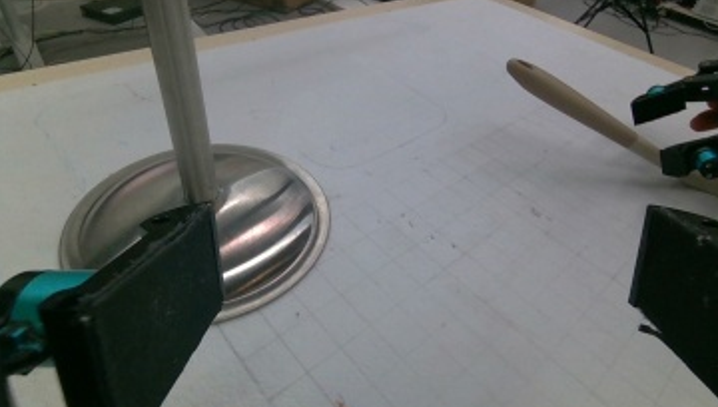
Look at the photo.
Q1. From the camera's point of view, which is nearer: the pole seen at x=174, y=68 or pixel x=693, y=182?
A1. It's the pole seen at x=174, y=68.

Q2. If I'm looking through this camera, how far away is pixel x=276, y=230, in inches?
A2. Close to 10.3 inches.

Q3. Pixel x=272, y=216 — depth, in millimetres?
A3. About 268 millimetres from the camera.

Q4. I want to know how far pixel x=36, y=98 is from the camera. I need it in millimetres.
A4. About 350 millimetres.

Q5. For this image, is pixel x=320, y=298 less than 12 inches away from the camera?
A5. Yes

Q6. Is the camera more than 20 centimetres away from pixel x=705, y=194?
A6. Yes

